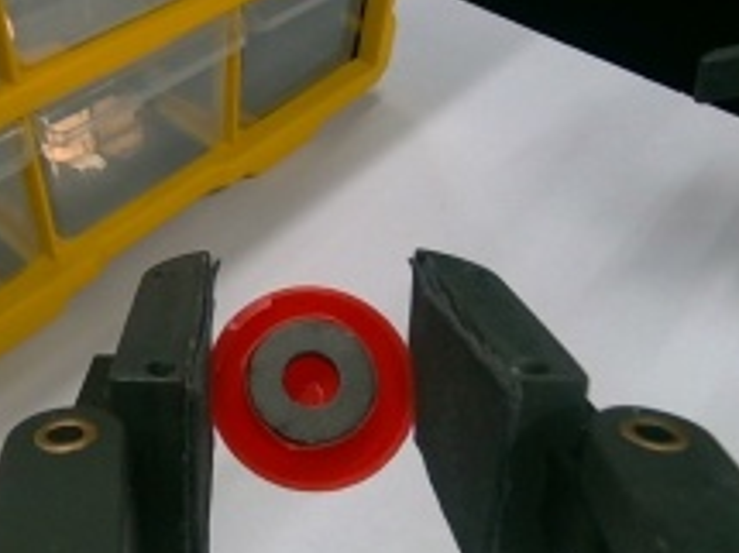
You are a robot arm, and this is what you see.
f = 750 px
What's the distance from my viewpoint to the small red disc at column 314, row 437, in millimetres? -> That's 88 millimetres.
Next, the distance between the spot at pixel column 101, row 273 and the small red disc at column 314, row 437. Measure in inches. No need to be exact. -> I get 12 inches.
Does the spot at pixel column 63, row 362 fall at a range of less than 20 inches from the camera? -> yep
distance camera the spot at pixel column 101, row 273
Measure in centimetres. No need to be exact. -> Approximately 36 centimetres.
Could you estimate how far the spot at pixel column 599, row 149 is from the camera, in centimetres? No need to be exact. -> Estimated at 49 centimetres.
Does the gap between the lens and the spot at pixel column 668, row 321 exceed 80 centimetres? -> nope
